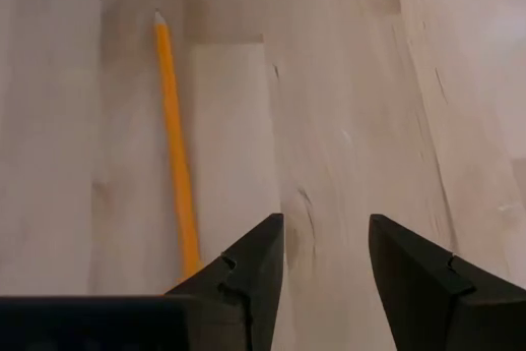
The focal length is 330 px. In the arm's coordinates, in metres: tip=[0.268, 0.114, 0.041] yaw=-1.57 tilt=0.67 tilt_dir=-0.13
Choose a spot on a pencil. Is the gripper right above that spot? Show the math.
Pencil: pixel (175, 147)
Going straight down, the gripper lands at: (307, 243)
Error right in the image ≈ -0.070 m
Error up in the image ≈ 0.047 m
Image right, in the arm's axes = (cos(yaw), sin(yaw)) = (cos(-1.57), sin(-1.57)) = (0.001, -1.000)
Image up, in the arm's axes = (-sin(yaw), cos(yaw)) = (1.000, 0.001)
Move = error right · image right + error up · image up = -0.070 · (0.001, -1.000) + 0.047 · (1.000, 0.001) = (0.047, 0.070) m
New position = tip + move = (0.268, 0.114) + (0.047, 0.070) = (0.315, 0.184) m
Length of the move = √(0.047² + 0.070²) = 0.084 m
Lined up (within 0.02 m)? 0.084 ≥ 0.02, so no
